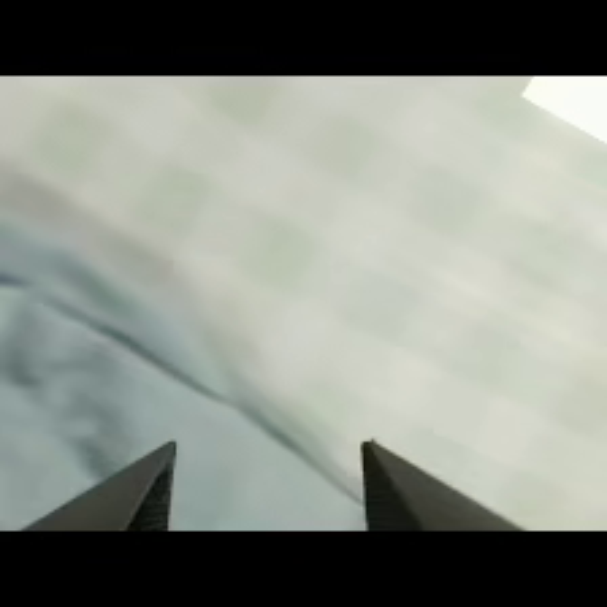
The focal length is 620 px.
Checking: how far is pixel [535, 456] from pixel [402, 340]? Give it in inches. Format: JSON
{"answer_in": 4.4}
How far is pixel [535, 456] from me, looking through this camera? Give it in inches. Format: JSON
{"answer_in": 15.7}
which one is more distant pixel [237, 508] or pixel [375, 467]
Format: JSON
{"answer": "pixel [237, 508]"}
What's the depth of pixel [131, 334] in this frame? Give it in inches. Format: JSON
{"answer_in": 15.2}
